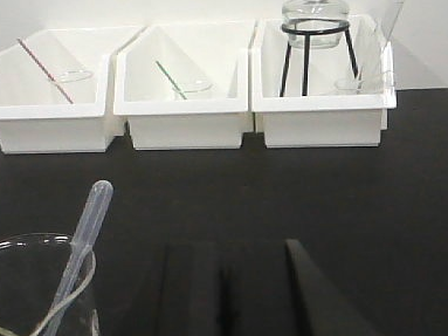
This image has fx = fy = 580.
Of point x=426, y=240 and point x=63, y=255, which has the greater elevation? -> Point x=63, y=255.
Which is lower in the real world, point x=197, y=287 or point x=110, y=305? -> Point x=110, y=305.
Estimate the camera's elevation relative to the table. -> 25.6 centimetres.
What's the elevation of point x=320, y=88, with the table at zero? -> 5.5 centimetres.
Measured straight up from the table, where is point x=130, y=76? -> 8.5 centimetres.
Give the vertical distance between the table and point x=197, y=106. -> 6.0 centimetres.
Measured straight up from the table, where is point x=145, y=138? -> 1.7 centimetres.
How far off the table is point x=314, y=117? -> 3.9 centimetres.
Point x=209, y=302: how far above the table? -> 19.9 centimetres.
